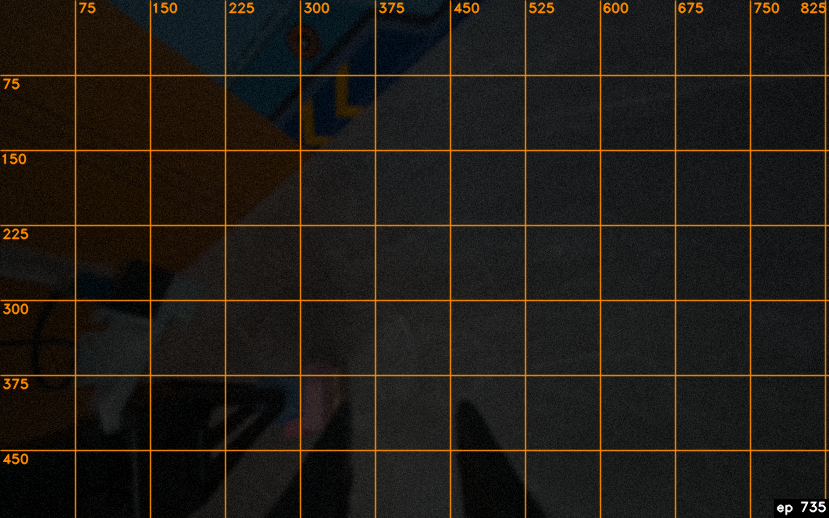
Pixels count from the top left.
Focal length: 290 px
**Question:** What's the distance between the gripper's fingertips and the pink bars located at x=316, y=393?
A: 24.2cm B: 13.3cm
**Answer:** A

